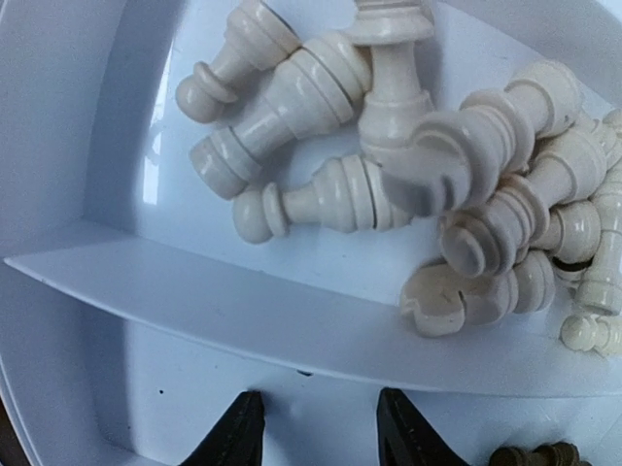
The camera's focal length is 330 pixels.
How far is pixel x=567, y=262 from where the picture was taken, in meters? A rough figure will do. 0.07
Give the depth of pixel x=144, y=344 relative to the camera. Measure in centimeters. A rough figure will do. 9
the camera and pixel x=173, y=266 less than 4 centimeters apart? nope
